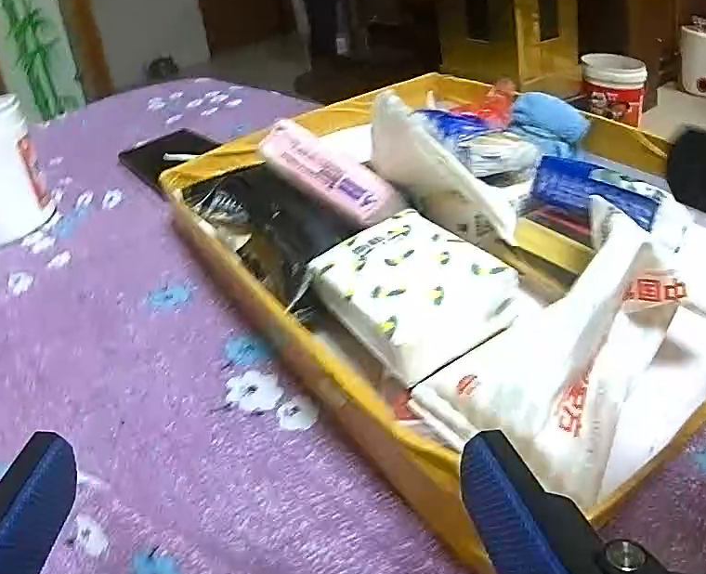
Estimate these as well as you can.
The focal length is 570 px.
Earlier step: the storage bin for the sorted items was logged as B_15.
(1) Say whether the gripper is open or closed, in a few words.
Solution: The gripper is open.
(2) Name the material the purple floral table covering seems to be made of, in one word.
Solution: Fabric
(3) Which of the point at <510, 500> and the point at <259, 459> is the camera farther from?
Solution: point at <259, 459>
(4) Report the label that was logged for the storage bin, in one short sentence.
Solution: The storage bin was logged as B_15.
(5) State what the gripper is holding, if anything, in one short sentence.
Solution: The gripper is not holding anything.
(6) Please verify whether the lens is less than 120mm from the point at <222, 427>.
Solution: No
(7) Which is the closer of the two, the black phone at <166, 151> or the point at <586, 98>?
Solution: black phone at <166, 151>
